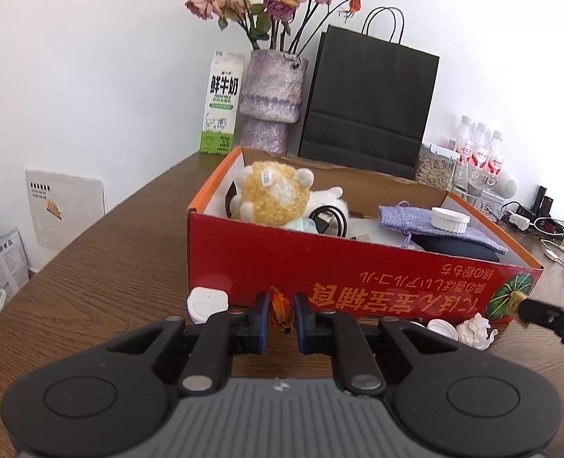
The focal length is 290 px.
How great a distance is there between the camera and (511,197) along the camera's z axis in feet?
2.11

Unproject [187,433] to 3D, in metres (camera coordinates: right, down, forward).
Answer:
(-0.018, 0.038, 0.041)

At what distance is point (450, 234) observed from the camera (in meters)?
0.24

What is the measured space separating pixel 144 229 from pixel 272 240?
179 mm

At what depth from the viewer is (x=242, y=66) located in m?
0.55

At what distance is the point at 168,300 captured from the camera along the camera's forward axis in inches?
7.93

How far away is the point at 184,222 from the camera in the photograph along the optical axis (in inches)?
12.39

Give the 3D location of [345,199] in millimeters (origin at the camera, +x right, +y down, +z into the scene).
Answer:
(91, -42, 408)

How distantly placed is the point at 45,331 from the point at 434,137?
0.83m

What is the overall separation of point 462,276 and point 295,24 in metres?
0.60

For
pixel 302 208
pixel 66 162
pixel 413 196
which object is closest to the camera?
pixel 302 208

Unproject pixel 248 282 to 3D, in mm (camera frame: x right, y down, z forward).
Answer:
(-23, 36, 195)

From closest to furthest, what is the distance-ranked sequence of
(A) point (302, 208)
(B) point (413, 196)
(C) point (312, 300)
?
(C) point (312, 300), (A) point (302, 208), (B) point (413, 196)

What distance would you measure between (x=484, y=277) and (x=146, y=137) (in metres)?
0.80

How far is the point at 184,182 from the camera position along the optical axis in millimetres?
429

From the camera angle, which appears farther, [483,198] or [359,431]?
[483,198]

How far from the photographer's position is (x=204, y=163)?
0.54 metres

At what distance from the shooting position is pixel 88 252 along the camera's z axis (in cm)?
22.6

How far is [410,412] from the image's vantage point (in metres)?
0.05

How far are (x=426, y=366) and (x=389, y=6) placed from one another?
781 mm

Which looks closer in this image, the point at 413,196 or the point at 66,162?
the point at 413,196

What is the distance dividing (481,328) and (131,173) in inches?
34.16

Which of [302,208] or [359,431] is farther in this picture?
[302,208]
